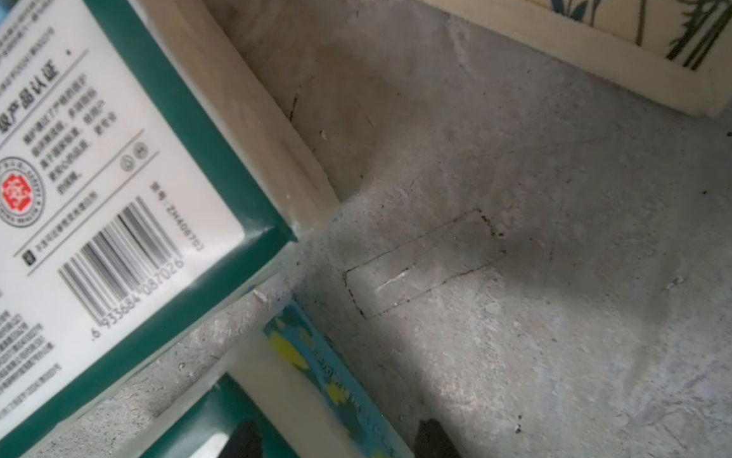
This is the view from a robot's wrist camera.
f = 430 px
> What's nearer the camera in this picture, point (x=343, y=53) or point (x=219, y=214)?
Point (x=219, y=214) sits closer.
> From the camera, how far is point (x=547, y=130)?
Point (x=547, y=130) sits about 14.2 centimetres away.
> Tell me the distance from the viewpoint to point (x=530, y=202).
It's roughly 14.7 centimetres from the lens.
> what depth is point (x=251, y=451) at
The camera is 8.9 centimetres from point (x=251, y=451).
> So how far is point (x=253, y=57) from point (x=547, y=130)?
10.2 centimetres or so.
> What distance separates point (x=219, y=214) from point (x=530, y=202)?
It comes to 10.1 centimetres.
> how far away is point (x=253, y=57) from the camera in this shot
Looks like 14.5 centimetres.
